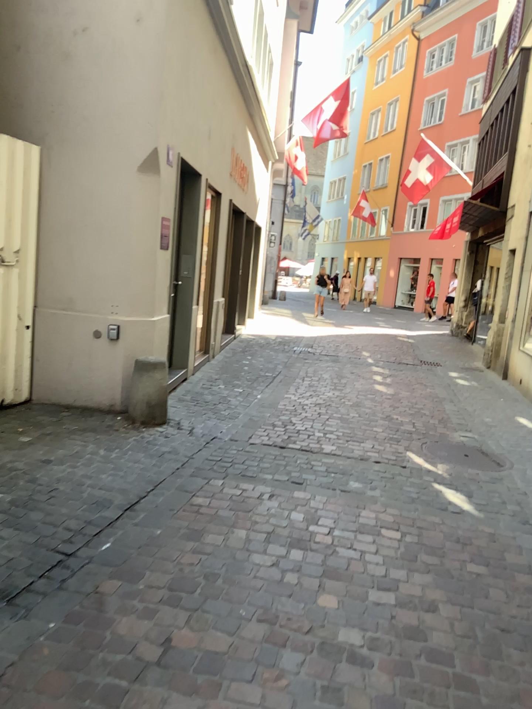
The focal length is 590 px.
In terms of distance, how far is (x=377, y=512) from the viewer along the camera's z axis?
3555 mm

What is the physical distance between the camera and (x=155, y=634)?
86.0 inches

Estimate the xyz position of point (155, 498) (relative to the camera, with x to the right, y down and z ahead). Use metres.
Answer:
(-0.65, 0.85, 3.44)

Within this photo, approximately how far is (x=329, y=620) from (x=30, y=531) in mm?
1505

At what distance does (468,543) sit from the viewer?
10.7 ft

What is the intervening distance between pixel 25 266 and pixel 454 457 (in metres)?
3.90

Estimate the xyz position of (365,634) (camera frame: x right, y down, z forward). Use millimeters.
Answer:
(387, 1107, 2316)

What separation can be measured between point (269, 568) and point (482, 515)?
5.41 feet

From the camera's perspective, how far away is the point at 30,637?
2.13 m

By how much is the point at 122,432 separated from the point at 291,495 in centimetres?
162

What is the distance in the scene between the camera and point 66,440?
425 centimetres

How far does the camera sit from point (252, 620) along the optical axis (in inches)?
91.8

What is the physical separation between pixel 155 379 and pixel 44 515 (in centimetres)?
191

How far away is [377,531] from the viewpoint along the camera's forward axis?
3273 mm

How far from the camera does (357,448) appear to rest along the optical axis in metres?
4.78

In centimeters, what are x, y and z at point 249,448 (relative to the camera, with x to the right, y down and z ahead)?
(-14, 75, 458)

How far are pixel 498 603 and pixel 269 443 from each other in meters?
2.37

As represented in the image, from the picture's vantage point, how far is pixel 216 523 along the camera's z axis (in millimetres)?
3178
